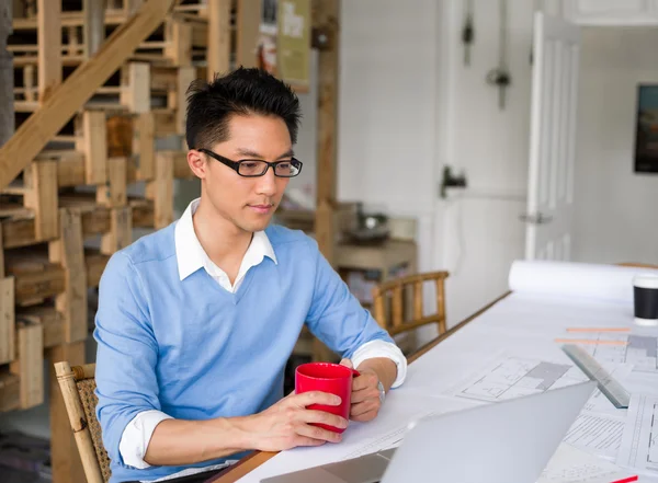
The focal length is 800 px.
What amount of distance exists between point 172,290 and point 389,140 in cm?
371

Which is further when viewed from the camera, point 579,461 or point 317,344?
point 317,344

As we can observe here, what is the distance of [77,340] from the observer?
2.94m

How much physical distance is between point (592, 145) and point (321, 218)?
7.62 feet

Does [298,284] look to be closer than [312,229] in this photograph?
Yes

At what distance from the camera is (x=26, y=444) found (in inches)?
145

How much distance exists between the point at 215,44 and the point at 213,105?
207cm

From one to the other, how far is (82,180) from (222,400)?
5.31 ft

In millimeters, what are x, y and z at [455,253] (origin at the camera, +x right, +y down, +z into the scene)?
(798, 76, 5027)

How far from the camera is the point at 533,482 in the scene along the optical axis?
111 centimetres

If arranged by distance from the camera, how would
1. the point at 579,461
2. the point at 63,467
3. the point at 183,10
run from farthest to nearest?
1. the point at 183,10
2. the point at 63,467
3. the point at 579,461

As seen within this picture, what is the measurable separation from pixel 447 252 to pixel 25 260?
9.29 feet

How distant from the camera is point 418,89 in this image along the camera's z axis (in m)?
5.00

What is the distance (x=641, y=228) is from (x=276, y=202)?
4.75 metres

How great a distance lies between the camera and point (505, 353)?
1843 millimetres

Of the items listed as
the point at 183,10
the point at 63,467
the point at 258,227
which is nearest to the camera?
the point at 258,227

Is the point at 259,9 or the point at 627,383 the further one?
the point at 259,9

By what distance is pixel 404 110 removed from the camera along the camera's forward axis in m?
5.04

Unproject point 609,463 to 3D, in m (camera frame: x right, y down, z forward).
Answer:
(0.43, 0.34, 1.22)

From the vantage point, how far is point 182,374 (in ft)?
5.04

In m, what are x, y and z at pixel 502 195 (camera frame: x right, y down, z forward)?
(1.07, -0.28, 4.90)

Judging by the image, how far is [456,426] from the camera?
0.89 metres

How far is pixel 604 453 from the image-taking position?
1.26 meters
